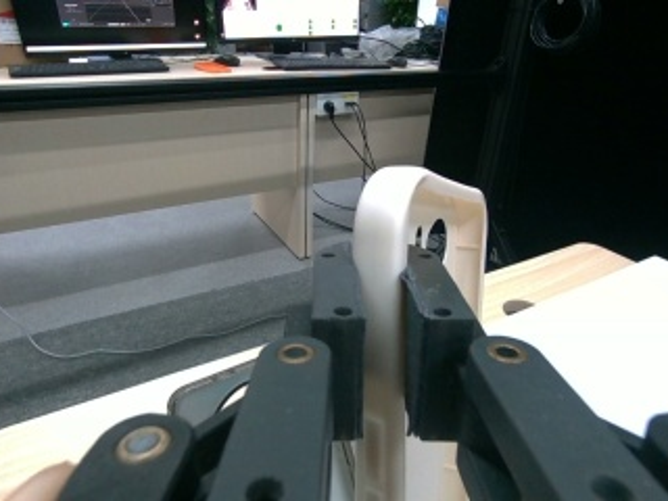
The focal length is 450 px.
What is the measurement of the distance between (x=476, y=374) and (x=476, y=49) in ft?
4.783

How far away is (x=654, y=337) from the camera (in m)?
0.468

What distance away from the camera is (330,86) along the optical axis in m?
1.165

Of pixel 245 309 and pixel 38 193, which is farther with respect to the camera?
pixel 245 309

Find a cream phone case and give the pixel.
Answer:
(420, 224)

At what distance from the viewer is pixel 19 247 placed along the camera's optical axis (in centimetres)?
193.6

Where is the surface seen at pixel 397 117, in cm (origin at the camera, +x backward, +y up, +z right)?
(-177.4, 51.9, 24.9)

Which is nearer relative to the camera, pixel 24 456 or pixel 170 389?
pixel 24 456

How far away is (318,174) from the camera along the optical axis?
174.4 cm

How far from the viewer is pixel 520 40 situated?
4.151 ft

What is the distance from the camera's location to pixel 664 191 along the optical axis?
1.067m

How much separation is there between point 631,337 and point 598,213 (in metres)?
0.885

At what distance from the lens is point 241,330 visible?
1.495 metres

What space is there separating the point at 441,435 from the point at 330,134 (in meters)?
1.666

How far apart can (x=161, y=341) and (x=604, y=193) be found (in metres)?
1.362

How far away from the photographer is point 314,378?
0.063 meters

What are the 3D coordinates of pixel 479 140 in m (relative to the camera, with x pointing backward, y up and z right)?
(-1.461, 0.354, 0.469)

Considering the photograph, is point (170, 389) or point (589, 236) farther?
point (589, 236)
